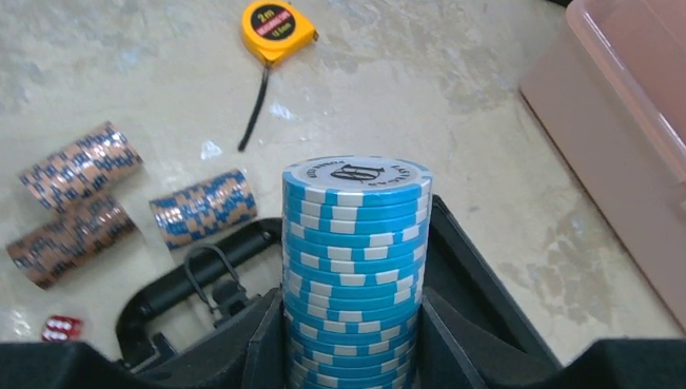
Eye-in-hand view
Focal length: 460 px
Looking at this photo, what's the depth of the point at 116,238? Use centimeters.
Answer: 31.8 cm
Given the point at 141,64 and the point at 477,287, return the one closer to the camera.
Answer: The point at 477,287
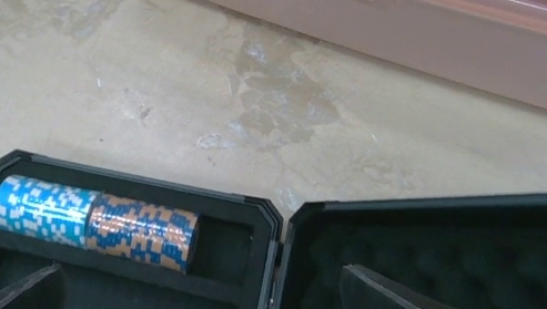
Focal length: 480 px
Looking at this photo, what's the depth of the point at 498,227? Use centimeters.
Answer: 23.8 cm
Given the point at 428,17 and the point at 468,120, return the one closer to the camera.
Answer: The point at 428,17
